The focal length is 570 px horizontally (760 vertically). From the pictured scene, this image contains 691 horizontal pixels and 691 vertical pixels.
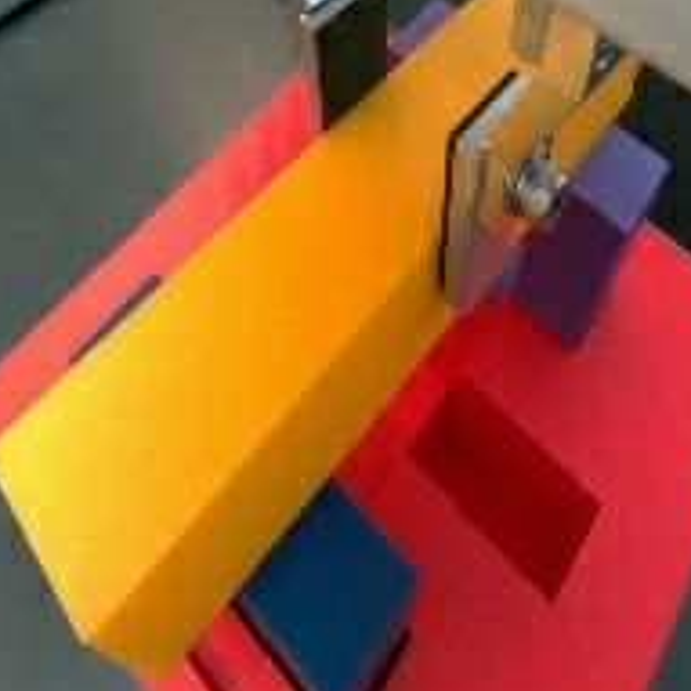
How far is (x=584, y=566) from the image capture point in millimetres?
185

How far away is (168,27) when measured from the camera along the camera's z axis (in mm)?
381

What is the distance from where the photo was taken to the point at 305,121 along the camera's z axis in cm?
26.7

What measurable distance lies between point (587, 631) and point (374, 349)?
0.366 ft

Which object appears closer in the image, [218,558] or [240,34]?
[218,558]

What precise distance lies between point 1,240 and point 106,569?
27.2 cm

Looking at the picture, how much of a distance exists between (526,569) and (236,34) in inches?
12.12

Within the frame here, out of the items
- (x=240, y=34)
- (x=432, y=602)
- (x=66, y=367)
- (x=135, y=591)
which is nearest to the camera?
(x=135, y=591)

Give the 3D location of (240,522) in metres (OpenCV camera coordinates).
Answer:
(-0.021, 0.026, 0.114)

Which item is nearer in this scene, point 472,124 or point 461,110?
point 472,124

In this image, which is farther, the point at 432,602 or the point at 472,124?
the point at 432,602

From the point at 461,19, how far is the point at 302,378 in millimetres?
94

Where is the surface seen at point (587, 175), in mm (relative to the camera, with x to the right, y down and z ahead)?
(79, -42, 179)

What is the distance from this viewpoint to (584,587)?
182mm

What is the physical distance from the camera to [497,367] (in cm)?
21.5

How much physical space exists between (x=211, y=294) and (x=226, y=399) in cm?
1.9

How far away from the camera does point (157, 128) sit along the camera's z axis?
34.5 centimetres

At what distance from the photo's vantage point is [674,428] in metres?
0.202

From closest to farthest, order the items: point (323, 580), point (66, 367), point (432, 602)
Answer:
point (323, 580)
point (432, 602)
point (66, 367)

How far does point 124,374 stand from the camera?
0.370ft

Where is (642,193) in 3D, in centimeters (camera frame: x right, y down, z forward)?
(9.6, -3.7, 17.5)

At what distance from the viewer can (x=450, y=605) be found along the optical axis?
18.1 cm
